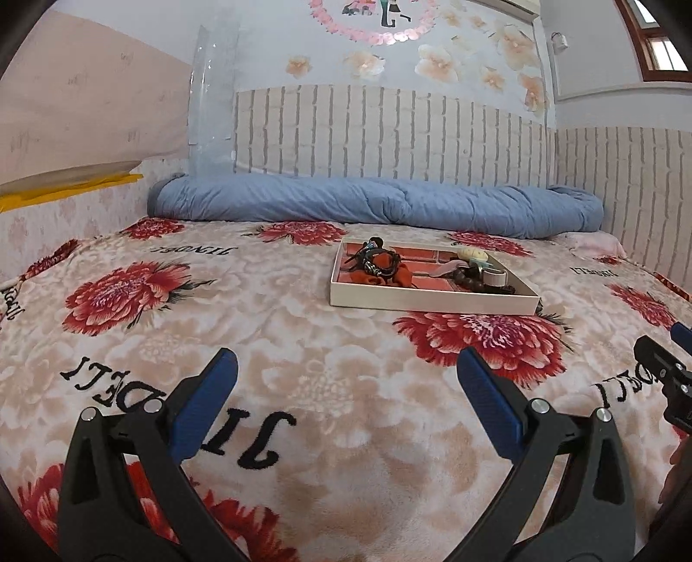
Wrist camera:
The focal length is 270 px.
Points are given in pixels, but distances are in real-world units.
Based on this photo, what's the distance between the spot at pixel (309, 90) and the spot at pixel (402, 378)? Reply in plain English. The segment joining the spot at pixel (309, 90) and the spot at pixel (402, 378) has a length of 51.8 inches.
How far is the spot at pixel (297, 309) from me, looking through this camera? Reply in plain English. The estimated depth of the spot at pixel (297, 309) from the camera is 13.0 inches.
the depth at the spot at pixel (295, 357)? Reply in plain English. The scene depth at the spot at pixel (295, 357) is 10.0 inches.
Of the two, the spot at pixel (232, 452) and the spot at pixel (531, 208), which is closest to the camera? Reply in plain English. For the spot at pixel (232, 452) versus the spot at pixel (531, 208), closer to the camera is the spot at pixel (232, 452).
